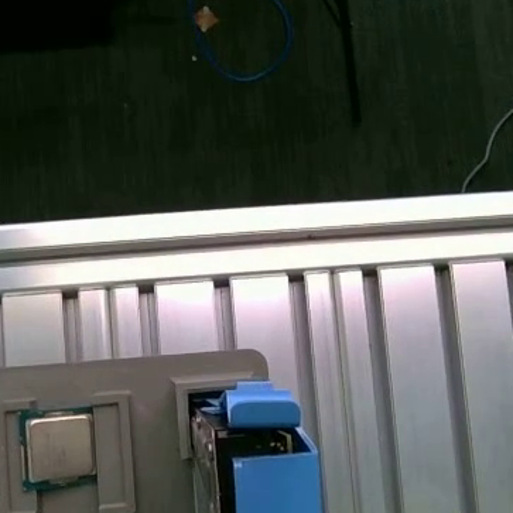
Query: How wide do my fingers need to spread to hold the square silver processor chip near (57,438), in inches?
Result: Around 1.2 in.
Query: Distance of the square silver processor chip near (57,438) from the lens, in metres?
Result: Around 0.267 m.
